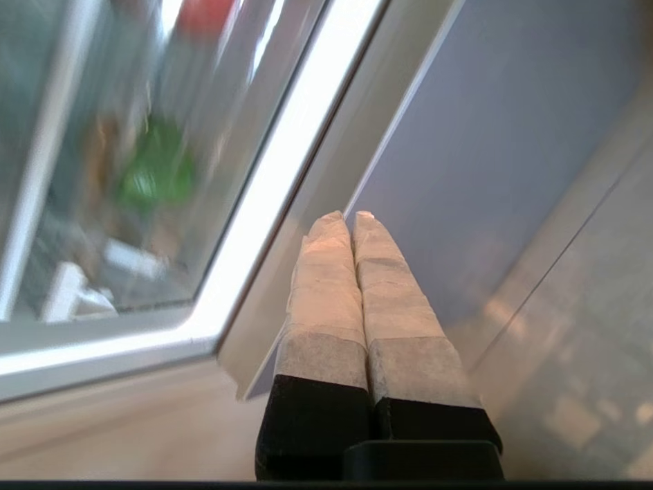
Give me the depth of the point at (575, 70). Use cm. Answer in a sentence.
The point at (575, 70) is at a depth of 75.8 centimetres.
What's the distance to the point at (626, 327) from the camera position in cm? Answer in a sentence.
The point at (626, 327) has a depth from the camera of 95.6 centimetres.
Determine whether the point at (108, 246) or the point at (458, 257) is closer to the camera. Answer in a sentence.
Between the point at (108, 246) and the point at (458, 257), the one closer to the camera is the point at (108, 246).
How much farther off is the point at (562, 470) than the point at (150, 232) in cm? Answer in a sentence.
From the camera, the point at (562, 470) is more distant than the point at (150, 232) by 64.1 centimetres.
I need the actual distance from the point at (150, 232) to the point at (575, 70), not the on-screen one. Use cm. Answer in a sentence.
The distance separating the point at (150, 232) and the point at (575, 70) is roughly 72.8 centimetres.
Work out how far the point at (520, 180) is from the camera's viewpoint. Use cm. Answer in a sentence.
The distance from the camera to the point at (520, 180) is 80.6 centimetres.
